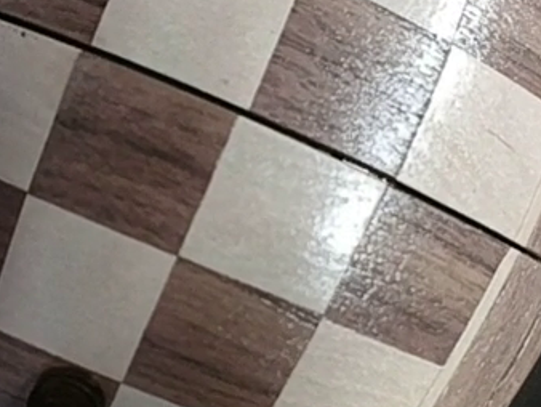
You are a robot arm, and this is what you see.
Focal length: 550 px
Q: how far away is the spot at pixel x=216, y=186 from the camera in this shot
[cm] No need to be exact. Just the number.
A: 10
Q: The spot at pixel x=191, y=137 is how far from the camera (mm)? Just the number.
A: 96
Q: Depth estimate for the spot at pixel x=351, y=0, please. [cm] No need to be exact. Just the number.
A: 10
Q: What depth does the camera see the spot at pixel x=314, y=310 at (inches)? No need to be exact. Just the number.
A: 4
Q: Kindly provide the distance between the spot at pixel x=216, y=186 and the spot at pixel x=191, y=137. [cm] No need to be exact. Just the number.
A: 1
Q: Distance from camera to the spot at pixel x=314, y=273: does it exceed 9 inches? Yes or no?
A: no
